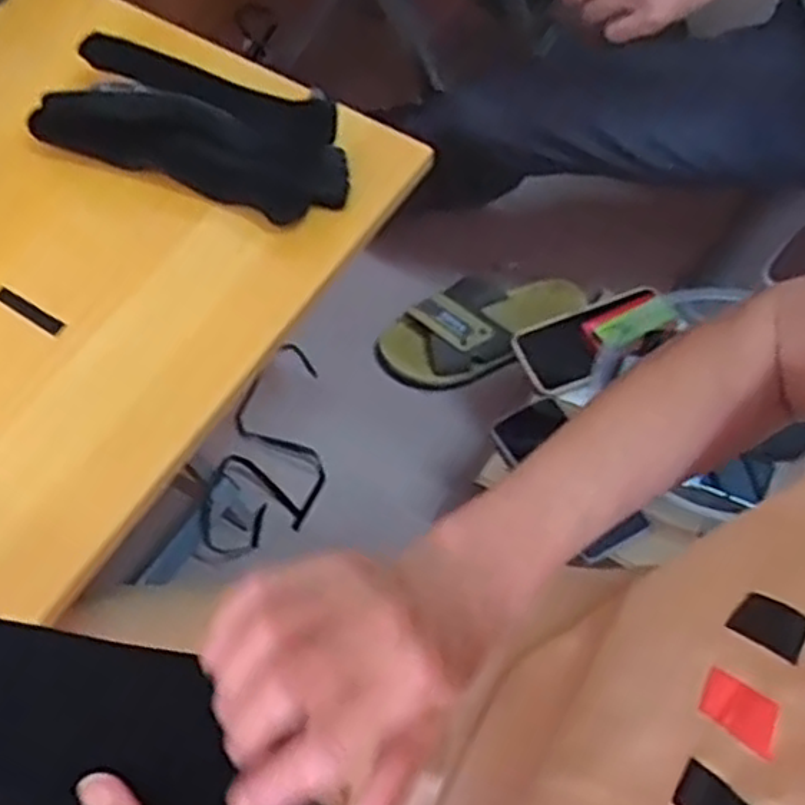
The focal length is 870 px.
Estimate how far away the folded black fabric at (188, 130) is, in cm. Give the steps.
Edges: (43, 96), (346, 202)
Real size ≈ 21.0 cm
Size in pixels = √((346 − 43)² + (202 − 96)²) = 321 px
Distance from the camera = focal length × real size / size in pixels = 870 × 21.0 / 321 = 56.9 cm
